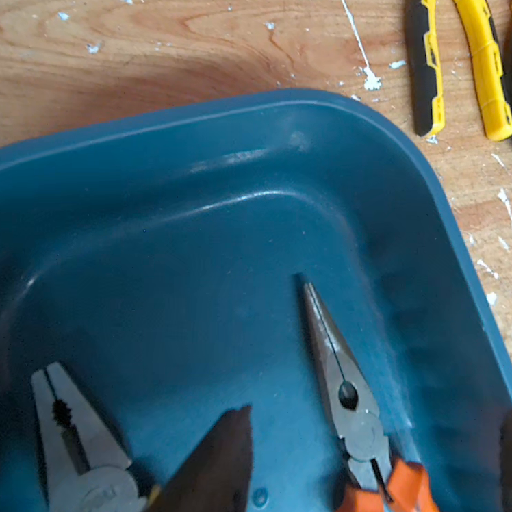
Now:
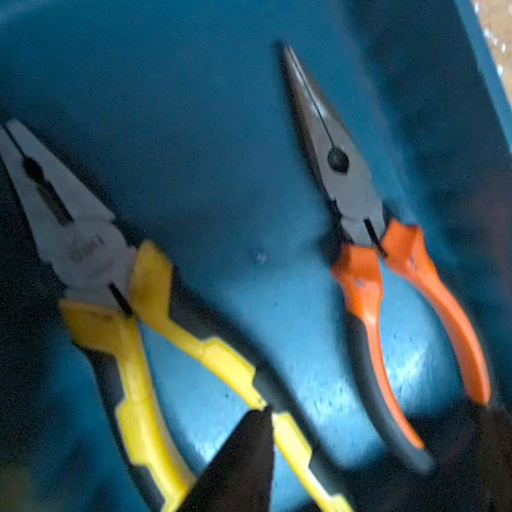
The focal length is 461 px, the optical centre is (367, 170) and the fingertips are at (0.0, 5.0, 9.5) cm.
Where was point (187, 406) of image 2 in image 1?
out of view
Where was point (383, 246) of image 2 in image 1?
[389, 491]
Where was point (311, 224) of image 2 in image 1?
[317, 461]
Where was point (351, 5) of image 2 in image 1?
[363, 246]
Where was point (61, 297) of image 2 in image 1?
out of view
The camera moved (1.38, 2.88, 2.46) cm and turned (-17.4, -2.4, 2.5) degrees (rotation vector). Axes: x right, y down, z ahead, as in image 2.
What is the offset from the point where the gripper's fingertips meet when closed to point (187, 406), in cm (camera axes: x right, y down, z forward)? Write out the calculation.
In image 1: out of view, so can't triangulate
Depth ≈ 16.6 cm
Right of the camera ≈ -6.5 cm
Down from the camera ≈ 8.0 cm
From the fingertips = (right, down, depth) - fingertips = (-6.5, 8.0, 16.6) - (0.0, 5.0, 9.5) = (-6.5, 3.0, 7.1) cm
Between the fingers? no
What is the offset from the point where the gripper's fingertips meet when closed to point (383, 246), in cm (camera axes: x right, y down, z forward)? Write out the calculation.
In image 1: (389, 491)
Lens distortion: small, but non-square pixels can throw off triangulation
Depth ≈ 17.7 cm
Right of the camera ≈ 0.6 cm
Down from the camera ≈ 2.7 cm
From the fingertips = (right, down, depth) - fingertips = (0.6, 2.7, 17.7) - (0.0, 5.0, 9.5) = (0.6, -2.3, 8.2) cm
Between the fingers? no
